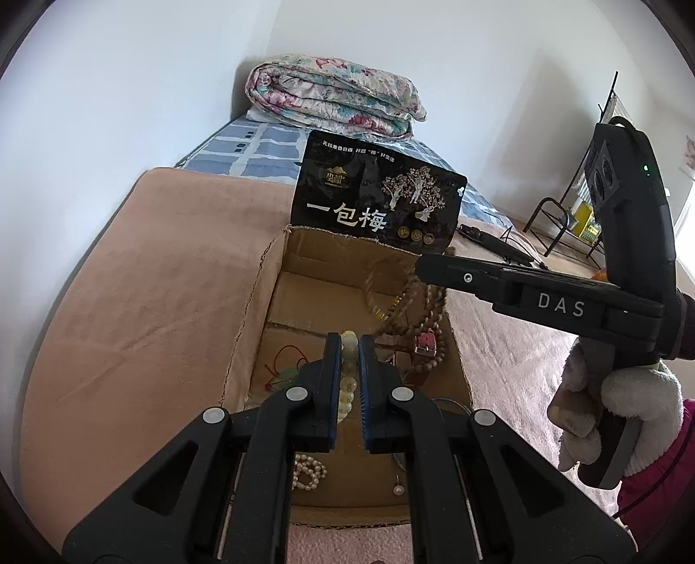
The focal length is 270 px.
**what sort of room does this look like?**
a bedroom with white walls

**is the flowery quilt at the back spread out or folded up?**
folded up

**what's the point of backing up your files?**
it gives you a spare copy in case the originals get lost, deleted or damaged.

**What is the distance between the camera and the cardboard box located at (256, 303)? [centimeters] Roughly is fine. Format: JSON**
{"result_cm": 21}

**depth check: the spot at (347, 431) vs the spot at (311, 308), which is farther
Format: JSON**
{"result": "spot at (311, 308)"}

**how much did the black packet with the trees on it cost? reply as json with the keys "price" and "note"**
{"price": null, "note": "can't tell the price from the photo"}

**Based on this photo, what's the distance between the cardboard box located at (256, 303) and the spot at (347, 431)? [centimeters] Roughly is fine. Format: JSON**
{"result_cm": 13}

